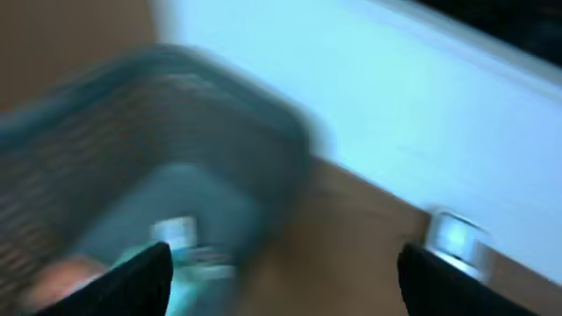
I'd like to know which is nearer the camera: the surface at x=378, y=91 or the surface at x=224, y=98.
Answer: The surface at x=224, y=98
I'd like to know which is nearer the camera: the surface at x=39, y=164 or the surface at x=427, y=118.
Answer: The surface at x=39, y=164
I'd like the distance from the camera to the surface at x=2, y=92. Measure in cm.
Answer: 49.5 centimeters
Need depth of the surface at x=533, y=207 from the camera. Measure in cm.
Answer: 56.9 centimeters
